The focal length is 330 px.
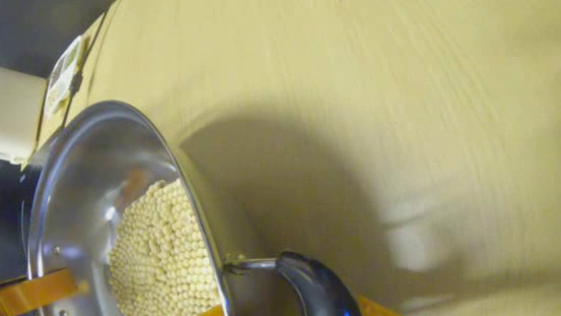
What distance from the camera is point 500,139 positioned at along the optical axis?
0.153m

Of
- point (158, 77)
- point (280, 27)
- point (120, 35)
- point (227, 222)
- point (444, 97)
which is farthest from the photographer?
point (120, 35)

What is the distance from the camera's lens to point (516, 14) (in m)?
0.153

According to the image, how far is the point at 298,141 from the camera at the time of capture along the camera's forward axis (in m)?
0.225

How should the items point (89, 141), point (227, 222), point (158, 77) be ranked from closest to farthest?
point (227, 222) → point (89, 141) → point (158, 77)

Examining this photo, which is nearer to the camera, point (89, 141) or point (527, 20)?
point (527, 20)

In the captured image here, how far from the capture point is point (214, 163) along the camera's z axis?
0.264m

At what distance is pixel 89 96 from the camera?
458 mm

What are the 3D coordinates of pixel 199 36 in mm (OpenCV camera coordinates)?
(-88, -148, 319)

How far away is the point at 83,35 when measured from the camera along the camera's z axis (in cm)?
56.6

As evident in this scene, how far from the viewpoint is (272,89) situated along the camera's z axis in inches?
9.73

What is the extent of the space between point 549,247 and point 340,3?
24.2 cm

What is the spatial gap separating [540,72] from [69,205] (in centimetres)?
36.8

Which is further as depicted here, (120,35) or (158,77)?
(120,35)

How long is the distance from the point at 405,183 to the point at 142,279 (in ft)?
0.715

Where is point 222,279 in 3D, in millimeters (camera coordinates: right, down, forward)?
(-21, 48, 106)

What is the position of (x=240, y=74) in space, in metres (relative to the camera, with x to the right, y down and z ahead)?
(-0.034, -0.081, 0.270)

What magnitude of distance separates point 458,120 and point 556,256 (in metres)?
0.107

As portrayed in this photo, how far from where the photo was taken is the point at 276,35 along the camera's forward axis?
259 millimetres

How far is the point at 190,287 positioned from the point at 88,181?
0.127 m

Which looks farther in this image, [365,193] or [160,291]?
[160,291]

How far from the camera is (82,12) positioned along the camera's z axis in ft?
1.680

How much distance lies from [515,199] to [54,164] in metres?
0.323
